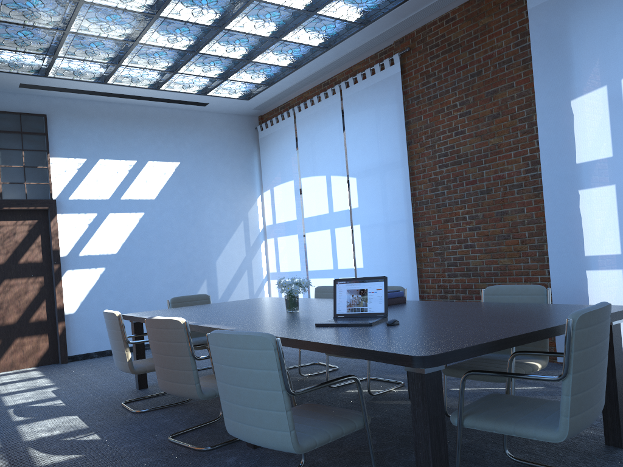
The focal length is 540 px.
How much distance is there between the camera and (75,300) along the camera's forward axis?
26.8 feet

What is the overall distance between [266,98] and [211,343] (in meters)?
7.02

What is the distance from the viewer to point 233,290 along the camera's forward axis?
9645 mm

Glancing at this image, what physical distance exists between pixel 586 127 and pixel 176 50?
4.82 meters

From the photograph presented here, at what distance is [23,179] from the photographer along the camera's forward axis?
25.6 feet

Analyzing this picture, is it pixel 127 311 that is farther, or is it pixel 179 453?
pixel 127 311

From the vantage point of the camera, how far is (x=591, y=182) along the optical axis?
16.3 ft

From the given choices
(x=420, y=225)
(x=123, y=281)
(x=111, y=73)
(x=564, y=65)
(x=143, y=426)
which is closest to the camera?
(x=143, y=426)

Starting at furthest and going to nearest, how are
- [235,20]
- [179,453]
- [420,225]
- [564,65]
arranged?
1. [420,225]
2. [235,20]
3. [564,65]
4. [179,453]

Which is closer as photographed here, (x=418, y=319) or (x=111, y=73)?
(x=418, y=319)

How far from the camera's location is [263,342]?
242cm

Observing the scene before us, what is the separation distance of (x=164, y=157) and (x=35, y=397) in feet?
15.0

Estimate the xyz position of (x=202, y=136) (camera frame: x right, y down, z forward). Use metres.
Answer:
(-1.91, -2.08, 9.46)

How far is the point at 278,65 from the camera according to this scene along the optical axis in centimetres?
762

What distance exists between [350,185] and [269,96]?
233 centimetres

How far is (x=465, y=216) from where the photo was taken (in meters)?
6.27

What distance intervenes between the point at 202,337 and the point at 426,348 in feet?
15.0

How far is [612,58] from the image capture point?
187 inches

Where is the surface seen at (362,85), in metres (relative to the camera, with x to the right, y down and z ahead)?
(0.72, -2.36, 7.50)

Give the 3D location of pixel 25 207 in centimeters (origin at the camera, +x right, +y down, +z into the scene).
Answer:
(-411, -68, 776)

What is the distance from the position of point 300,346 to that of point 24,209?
6.53 metres

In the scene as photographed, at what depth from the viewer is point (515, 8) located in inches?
219

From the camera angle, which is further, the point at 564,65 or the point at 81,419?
the point at 564,65
